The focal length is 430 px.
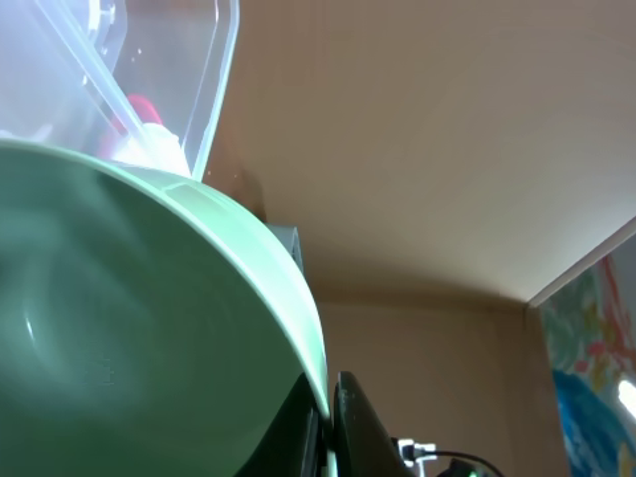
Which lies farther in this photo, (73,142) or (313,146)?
(313,146)

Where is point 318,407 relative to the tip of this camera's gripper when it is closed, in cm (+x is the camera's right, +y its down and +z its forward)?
(-0.2, -0.5, -2.0)

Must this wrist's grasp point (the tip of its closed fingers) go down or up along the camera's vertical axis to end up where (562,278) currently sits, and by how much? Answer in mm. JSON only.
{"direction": "down", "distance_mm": 62}

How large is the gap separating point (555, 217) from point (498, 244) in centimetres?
13.2

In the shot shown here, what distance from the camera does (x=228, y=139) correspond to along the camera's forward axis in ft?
2.216

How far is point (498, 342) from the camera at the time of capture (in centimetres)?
115.8

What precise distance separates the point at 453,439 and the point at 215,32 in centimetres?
109.4

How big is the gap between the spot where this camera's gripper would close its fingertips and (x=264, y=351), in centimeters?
3.5

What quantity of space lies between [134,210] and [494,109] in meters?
0.583

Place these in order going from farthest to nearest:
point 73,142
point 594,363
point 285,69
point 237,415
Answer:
1. point 594,363
2. point 285,69
3. point 73,142
4. point 237,415

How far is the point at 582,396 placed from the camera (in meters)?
2.123

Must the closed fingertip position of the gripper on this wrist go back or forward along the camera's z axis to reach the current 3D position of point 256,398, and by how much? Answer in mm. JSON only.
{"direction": "forward", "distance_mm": 36}

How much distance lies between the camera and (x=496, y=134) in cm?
62.7

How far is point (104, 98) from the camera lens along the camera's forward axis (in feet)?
0.606

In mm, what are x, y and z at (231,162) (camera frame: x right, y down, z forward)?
(-140, -123, 701)

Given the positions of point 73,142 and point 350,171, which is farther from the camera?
point 350,171

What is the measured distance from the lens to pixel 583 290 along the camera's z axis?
2325mm

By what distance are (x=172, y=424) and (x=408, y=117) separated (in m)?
0.559

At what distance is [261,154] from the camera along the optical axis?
725 mm

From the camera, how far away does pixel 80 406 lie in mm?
139

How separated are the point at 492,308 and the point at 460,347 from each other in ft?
0.467

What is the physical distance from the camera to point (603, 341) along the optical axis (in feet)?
7.220

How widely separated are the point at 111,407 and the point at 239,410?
0.141ft

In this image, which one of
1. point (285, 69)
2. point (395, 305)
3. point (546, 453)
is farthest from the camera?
point (395, 305)

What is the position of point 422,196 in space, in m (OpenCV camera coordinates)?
(0.191, -0.076, 0.782)

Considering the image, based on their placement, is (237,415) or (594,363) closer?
(237,415)

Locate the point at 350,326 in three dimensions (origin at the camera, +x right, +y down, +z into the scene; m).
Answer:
(0.096, 0.257, 1.256)
